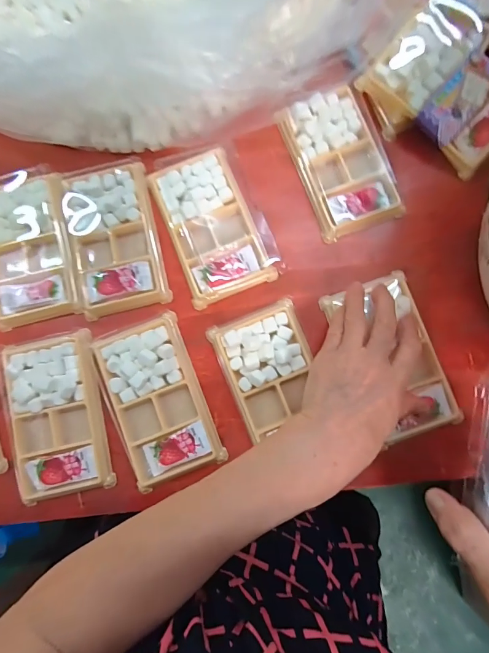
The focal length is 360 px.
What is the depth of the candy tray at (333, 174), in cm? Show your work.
Opposite edges: (315, 94), (368, 227)
True size ≈ 13.1 cm
Size in pixels = √((368 - 315)² + (227 - 94)²) = 143 px
Depth = focal length × true size / size in pixels = 360 × 13.1 / 143 = 33.0 cm
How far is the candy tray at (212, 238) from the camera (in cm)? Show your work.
Opposite edges: (185, 159), (238, 292)
True size ≈ 13.0 cm
Size in pixels = √((238 - 185)² + (292 - 159)²) = 143 px
Depth = focal length × true size / size in pixels = 360 × 13.0 / 143 = 32.7 cm
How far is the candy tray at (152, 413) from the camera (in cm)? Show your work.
Opposite edges: (128, 328), (183, 473)
True size ≈ 13.4 cm
Size in pixels = √((183 - 128)² + (473 - 328)²) = 155 px
Depth = focal length × true size / size in pixels = 360 × 13.4 / 155 = 31.1 cm
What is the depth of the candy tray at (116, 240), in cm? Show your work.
Opposite edges: (97, 167), (127, 310)
True size ≈ 13.5 cm
Size in pixels = √((127 - 97)² + (310 - 167)²) = 146 px
Depth = focal length × true size / size in pixels = 360 × 13.5 / 146 = 33.3 cm
